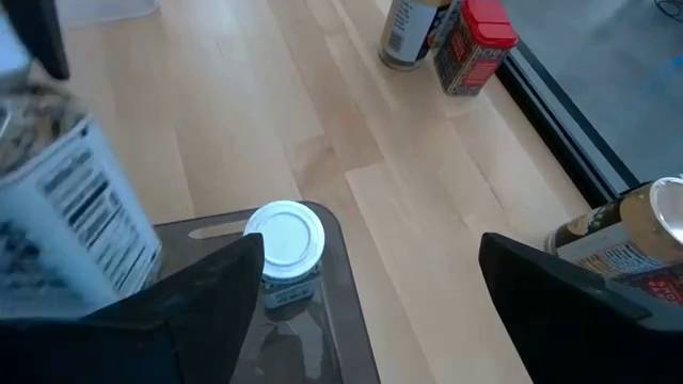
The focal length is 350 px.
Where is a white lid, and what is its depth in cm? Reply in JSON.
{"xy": [288, 224], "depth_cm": 19.6}
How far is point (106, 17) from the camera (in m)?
0.381
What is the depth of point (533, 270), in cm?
8.5
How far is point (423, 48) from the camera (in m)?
0.389
